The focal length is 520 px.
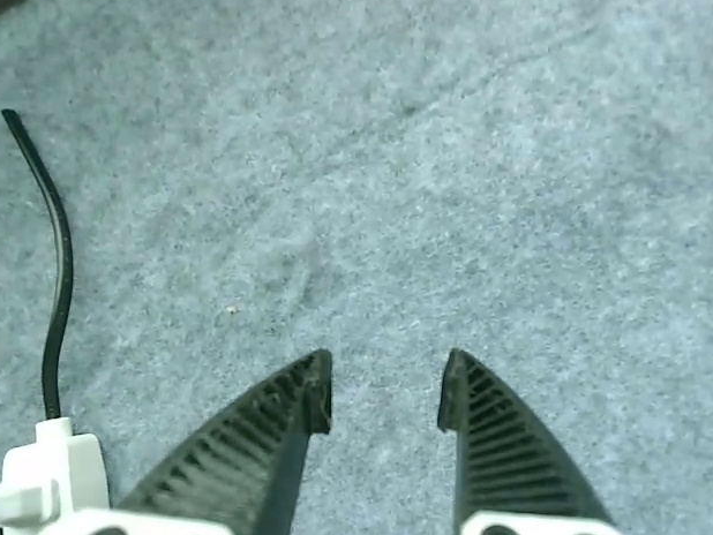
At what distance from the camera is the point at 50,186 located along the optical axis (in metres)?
0.208

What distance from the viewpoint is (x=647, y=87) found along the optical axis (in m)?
0.187

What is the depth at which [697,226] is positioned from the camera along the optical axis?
18.1cm

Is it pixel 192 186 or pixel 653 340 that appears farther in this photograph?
pixel 192 186

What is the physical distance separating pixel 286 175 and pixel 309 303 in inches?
1.97

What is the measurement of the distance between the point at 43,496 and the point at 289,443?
126 millimetres

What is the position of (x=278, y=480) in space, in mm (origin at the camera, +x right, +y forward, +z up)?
(-13, 90, -37)

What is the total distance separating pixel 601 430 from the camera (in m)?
0.179

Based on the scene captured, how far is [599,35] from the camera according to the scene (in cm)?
19.2

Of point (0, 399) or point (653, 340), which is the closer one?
point (653, 340)

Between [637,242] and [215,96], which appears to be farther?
[215,96]

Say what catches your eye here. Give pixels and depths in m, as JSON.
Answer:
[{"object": "white fitting", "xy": [49, 472], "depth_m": 0.180}]

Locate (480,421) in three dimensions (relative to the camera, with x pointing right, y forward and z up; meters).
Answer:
(0.024, 0.102, -0.030)

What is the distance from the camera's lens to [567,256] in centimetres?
18.5

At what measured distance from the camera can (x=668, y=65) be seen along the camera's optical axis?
187 mm

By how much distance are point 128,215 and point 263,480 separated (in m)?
0.150

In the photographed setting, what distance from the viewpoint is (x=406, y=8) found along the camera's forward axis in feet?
0.662
